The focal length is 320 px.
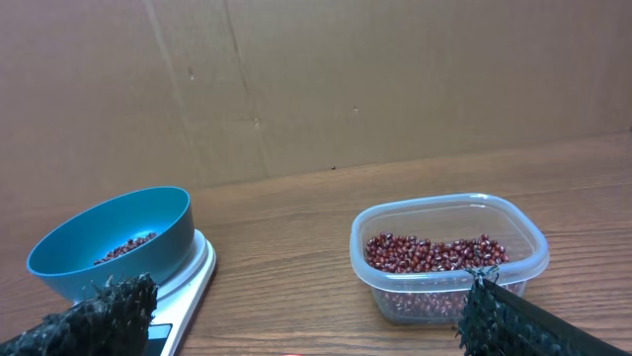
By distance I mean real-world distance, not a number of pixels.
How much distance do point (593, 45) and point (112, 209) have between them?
2.525 feet

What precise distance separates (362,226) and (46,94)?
69.9 centimetres

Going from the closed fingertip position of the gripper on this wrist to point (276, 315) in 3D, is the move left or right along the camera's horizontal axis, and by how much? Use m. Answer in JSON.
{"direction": "left", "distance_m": 0.039}

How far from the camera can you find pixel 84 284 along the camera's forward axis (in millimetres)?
295

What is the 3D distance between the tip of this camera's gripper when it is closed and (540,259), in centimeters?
22.8

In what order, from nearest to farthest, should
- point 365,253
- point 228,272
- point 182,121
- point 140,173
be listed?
point 365,253
point 228,272
point 182,121
point 140,173

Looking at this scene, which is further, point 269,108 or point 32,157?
point 32,157

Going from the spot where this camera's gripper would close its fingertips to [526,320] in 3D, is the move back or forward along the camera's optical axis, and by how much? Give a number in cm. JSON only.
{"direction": "back", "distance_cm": 2.5}

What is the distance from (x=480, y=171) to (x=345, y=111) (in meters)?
0.255

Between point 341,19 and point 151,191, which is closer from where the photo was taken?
point 151,191

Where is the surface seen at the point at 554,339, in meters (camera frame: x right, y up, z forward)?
(0.047, -0.032, 0.062)

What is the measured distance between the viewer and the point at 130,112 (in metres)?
0.638

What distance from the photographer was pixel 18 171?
0.721m

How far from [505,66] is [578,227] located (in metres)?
0.302

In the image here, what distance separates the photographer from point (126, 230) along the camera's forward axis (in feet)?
1.423

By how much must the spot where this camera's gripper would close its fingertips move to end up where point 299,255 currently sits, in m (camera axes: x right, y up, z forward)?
(-0.017, -0.068, 0.321)

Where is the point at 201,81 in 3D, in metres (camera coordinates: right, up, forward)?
(-0.209, 0.178, 0.600)

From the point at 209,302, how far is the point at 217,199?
11.03 inches

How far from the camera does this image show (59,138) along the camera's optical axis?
67.7cm

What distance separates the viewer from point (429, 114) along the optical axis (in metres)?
0.584

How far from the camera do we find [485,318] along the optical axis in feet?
0.280

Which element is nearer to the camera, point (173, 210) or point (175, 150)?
point (173, 210)

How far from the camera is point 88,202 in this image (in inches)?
28.85

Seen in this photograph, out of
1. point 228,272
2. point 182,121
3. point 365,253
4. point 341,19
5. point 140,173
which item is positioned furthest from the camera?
point 140,173

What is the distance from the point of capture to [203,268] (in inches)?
15.23

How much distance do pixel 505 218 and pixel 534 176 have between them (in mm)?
235

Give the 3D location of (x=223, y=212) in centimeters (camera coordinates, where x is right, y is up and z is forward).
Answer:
(-15.9, -6.3, 56.8)
